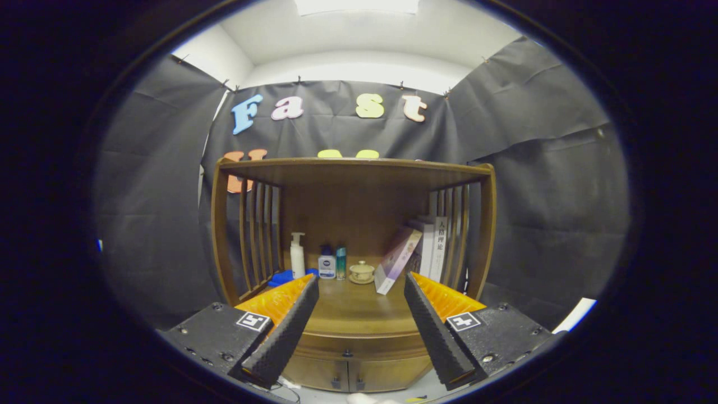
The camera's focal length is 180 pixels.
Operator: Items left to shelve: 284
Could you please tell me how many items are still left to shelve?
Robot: There are 284 items left to shelve.
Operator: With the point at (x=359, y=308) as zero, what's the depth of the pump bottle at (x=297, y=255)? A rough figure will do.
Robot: 0.15 meters
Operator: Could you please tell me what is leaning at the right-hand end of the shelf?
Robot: Those are books, one of them tilted to the side.
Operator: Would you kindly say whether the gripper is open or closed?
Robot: The gripper is open, with its two fingers spread apart.
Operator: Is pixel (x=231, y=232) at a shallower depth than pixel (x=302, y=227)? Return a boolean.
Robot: False
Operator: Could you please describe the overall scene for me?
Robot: A two-fingered gripper faces a wooden shelf unit with slatted sides, which holds several bottles, a small lidded pot and some books. Dark cloth hangs around the area, with colourful letters fixed to it above the shelf. There are cabinet doors below the shelf, and a bright light on the white ceiling.
